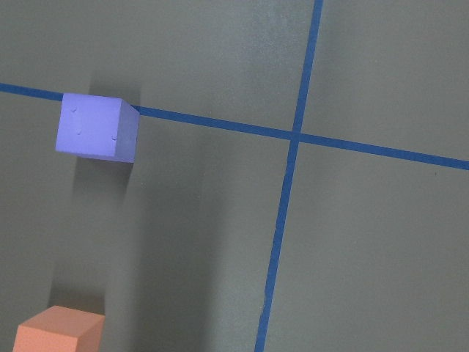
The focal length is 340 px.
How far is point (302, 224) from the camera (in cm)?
38.8
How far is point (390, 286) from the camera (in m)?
0.38
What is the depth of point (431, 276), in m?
0.38
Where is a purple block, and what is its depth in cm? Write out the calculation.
Pixel: (98, 126)
Opposite edges: (60, 122), (137, 132)
Span in the image = √((137 - 60)² + (132 - 122)²) = 78 px
Actual span ≈ 8.0 cm
Distance = focal length × actual span / span in the image = 340 × 8.0 / 78 = 34.9 cm
